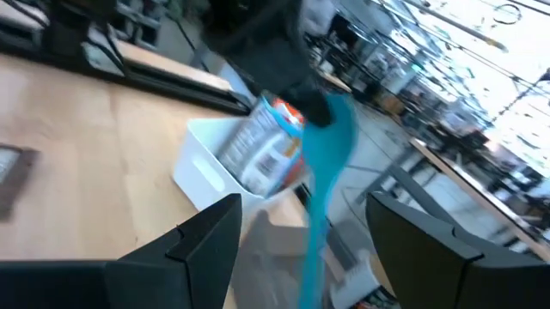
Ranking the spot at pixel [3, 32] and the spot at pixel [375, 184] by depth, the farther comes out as the spot at pixel [375, 184].
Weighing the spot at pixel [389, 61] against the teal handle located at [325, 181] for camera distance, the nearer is the teal handle located at [325, 181].
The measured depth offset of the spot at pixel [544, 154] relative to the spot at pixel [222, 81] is two hundred thirty centimetres.
